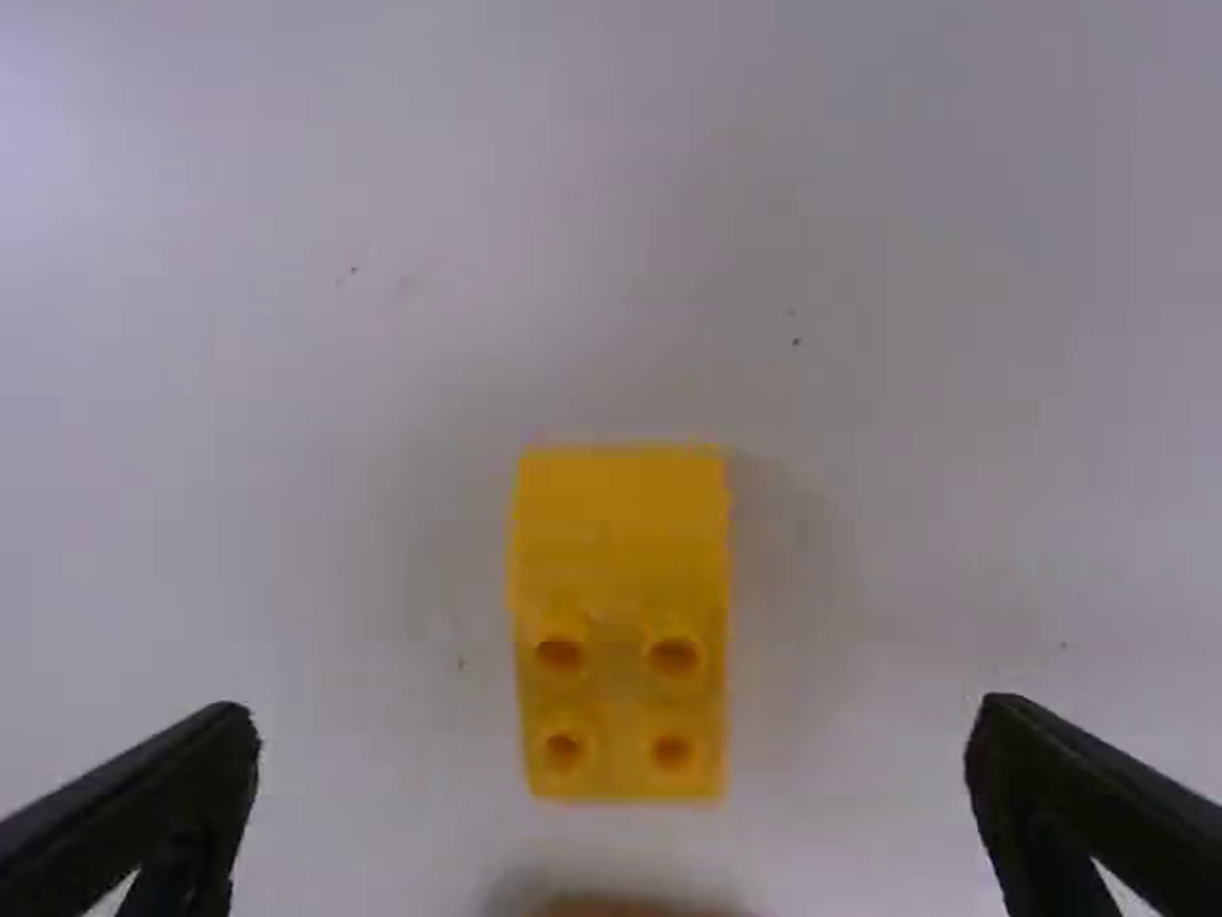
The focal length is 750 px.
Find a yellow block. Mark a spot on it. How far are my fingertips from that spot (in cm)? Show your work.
Where the fingertips would meet: pixel (618, 742), depth: about 9.5 cm
Yellow block: pixel (621, 619), depth: about 9.8 cm
Ahead = object depth - fingertip depth = 9.8 - 9.5 = 0.3 cm
Right of the fingertips: about 0.0 cm
Down from the fingertips: about -1.5 cm
Straight-line distance = sqrt(ahead^2 + right^2 + down^2) = sqrt(0.3^2 + 0.0^2 + (-1.5)^2) = 1.5 cm
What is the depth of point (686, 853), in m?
0.144
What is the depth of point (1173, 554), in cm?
11.7
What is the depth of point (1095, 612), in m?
0.121
